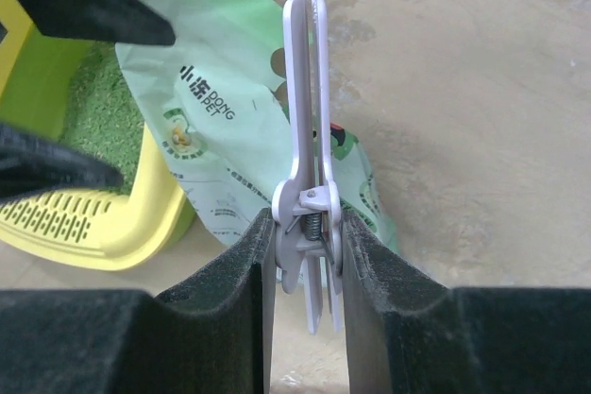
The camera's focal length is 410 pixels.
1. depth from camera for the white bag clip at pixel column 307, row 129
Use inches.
5.5 inches.
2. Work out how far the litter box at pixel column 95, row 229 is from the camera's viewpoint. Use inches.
15.4 inches.
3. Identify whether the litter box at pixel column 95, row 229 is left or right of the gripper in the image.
Left.
